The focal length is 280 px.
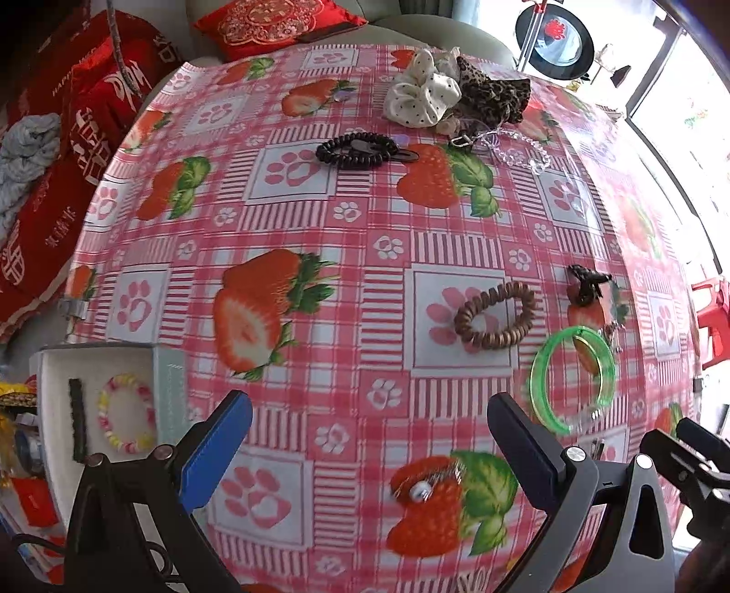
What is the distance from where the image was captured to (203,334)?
6.67 inches

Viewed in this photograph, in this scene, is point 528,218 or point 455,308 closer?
point 455,308

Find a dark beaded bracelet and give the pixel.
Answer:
(358,151)

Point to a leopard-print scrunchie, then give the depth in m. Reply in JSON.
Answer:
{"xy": [493, 94], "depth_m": 0.197}

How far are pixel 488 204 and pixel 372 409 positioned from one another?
17.4 centimetres

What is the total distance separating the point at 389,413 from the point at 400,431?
13 millimetres

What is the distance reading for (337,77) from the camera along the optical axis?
0.253 metres

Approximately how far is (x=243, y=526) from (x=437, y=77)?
389mm

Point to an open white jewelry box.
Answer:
(55,365)

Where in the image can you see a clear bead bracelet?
(516, 148)

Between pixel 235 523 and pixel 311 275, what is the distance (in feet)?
0.590

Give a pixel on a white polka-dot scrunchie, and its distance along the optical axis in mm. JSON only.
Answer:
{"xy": [420, 98], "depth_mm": 196}

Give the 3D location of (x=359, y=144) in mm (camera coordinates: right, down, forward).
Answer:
(-7, -137, 201)

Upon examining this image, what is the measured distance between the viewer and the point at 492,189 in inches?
7.98

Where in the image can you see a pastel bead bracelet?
(127, 413)

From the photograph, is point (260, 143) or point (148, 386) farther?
point (260, 143)

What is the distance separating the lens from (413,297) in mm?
176

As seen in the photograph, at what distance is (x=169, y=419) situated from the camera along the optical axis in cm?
13.4

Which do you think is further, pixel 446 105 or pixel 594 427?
pixel 446 105

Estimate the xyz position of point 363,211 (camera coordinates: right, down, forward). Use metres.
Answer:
(-0.003, -0.072, 0.194)

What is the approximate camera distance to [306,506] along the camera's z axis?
0.460 feet

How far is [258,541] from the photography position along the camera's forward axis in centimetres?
13.1

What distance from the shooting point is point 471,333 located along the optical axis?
165 millimetres
